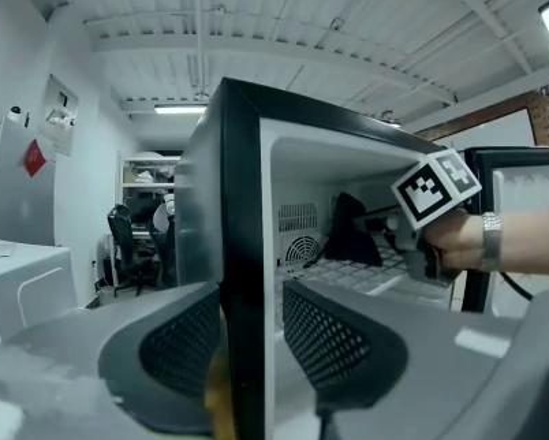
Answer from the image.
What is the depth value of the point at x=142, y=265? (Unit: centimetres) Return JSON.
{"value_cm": 234.4}
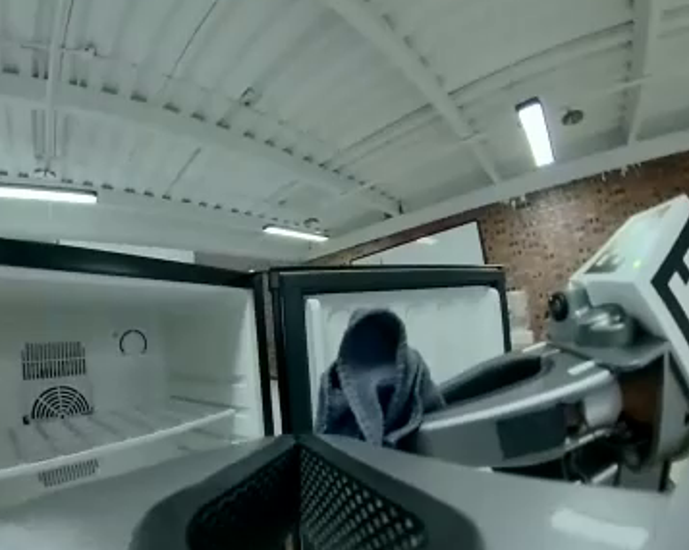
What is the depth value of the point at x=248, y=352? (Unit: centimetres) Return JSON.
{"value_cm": 34.0}
